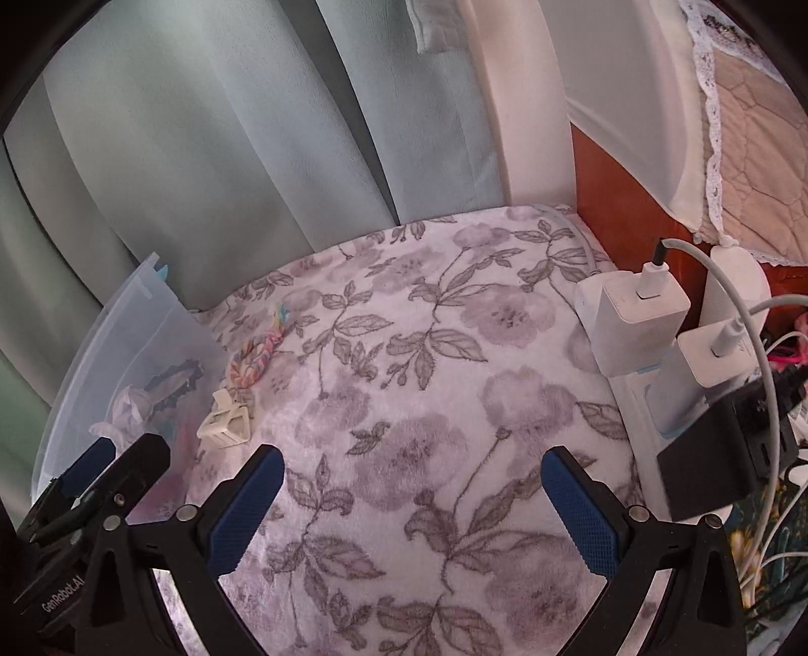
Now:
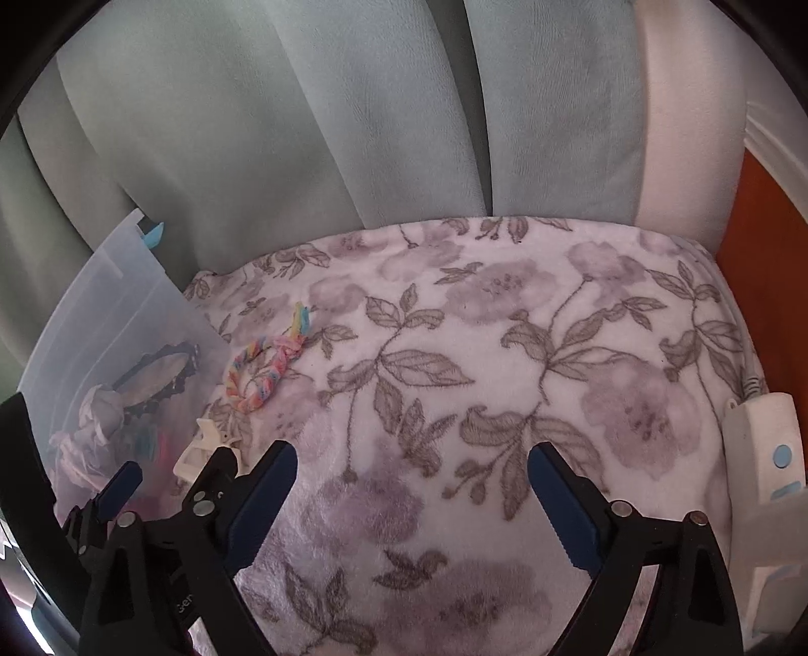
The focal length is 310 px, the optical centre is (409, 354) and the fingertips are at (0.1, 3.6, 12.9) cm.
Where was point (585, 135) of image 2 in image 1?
[448, 155]
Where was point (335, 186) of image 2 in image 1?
[289, 225]
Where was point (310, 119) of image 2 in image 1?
[265, 177]
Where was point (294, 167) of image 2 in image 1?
[259, 215]
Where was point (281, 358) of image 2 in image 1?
[269, 344]
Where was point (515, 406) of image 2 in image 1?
[419, 328]
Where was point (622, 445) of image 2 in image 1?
[491, 333]
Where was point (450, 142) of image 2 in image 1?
[361, 183]
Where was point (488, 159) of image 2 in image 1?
[388, 188]
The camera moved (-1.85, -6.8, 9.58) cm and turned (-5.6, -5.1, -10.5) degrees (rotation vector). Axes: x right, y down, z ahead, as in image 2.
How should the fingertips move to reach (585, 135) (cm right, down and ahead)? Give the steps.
Same point in image 1: (448, 155)
Lens distortion: too large to triangulate
Depth ≈ 14.7 cm
Right of the camera ≈ 12.0 cm
Down from the camera ≈ -15.1 cm
Offset = (right, down, depth) - fingertips = (12.0, -15.1, 14.7) - (0.1, 3.6, 12.9) = (11.9, -18.7, 1.8) cm
Would the fingertips close on that exact spot? no
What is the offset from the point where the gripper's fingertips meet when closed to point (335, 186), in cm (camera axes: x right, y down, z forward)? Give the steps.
Same point in image 1: (289, 225)
Lens distortion: too large to triangulate
Depth ≈ 23.8 cm
Right of the camera ≈ -6.6 cm
Down from the camera ≈ -14.8 cm
Offset = (right, down, depth) - fingertips = (-6.6, -14.8, 23.8) - (0.1, 3.6, 12.9) = (-6.7, -18.4, 10.9) cm
Would the fingertips close on that exact spot? no
